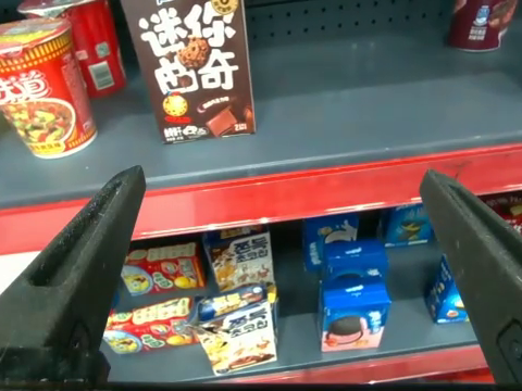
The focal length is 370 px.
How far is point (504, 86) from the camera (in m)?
0.382
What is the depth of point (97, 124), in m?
0.386
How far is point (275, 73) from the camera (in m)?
0.450
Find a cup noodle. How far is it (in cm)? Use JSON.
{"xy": [26, 87], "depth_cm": 29.3}
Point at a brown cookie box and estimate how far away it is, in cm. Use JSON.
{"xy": [191, 68], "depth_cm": 29.8}
